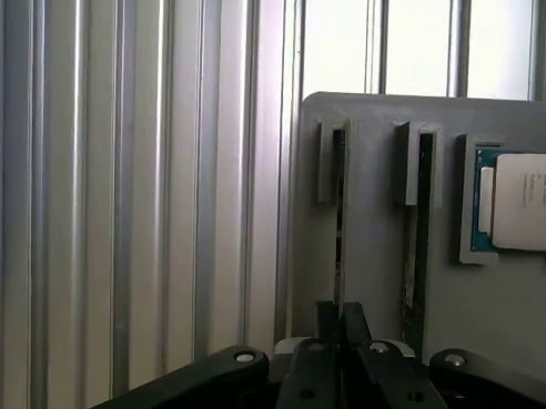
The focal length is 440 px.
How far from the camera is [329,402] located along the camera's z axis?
84mm

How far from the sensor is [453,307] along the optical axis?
19.9cm

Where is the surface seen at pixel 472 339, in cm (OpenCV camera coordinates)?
(9.3, 6.3, 19.9)

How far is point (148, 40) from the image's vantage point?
0.692 ft

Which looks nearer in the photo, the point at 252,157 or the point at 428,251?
the point at 428,251

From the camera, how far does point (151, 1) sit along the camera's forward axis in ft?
0.688

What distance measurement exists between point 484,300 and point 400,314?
0.040 m

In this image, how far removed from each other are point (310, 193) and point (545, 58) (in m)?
0.132

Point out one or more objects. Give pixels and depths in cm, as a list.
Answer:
- processor (534, 201): 18.1 cm
- grey fixture (523, 321): 19.8 cm

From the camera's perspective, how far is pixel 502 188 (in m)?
0.182

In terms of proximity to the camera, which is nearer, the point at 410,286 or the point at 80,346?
the point at 410,286

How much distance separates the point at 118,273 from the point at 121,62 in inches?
4.03

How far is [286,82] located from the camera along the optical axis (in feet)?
0.682

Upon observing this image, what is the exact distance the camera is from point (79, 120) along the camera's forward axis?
21.5cm

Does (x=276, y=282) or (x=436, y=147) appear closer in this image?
(x=436, y=147)

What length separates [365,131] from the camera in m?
0.198

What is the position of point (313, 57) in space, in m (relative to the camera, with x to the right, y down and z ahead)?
(0.019, -0.070, 0.206)

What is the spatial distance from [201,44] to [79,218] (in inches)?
4.05
